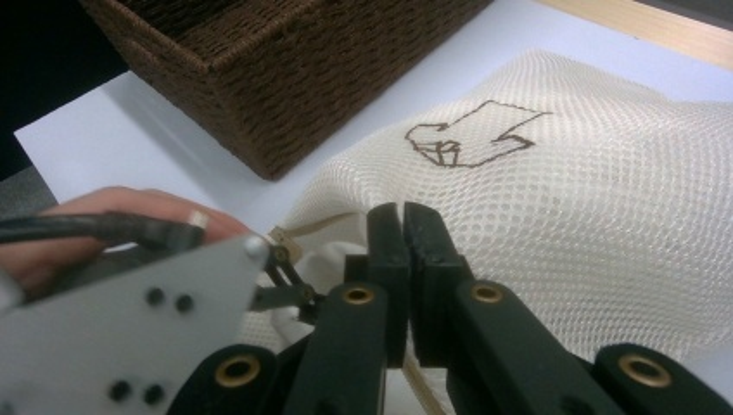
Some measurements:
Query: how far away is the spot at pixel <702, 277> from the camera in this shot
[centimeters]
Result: approximately 15.5 centimeters
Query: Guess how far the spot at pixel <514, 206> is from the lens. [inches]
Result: approximately 5.7 inches
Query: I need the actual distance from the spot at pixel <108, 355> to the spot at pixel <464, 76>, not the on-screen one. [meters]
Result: approximately 0.350 meters
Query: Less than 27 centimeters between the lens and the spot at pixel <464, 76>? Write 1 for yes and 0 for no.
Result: 0
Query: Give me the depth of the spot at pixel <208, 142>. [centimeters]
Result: approximately 35.3 centimeters
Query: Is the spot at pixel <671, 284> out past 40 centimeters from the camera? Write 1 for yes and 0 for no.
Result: 0
